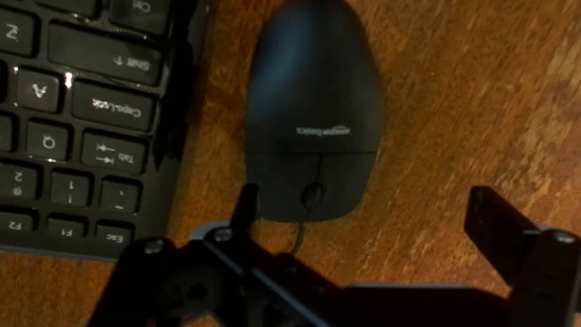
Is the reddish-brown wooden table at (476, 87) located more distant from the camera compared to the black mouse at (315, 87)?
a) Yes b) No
a
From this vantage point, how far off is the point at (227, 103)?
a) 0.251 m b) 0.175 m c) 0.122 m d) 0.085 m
b
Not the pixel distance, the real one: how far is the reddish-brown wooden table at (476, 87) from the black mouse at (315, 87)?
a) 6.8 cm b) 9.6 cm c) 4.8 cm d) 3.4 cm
b
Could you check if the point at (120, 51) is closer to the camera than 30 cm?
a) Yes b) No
a
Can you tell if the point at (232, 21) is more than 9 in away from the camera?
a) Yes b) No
b
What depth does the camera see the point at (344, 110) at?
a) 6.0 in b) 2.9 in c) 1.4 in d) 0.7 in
a
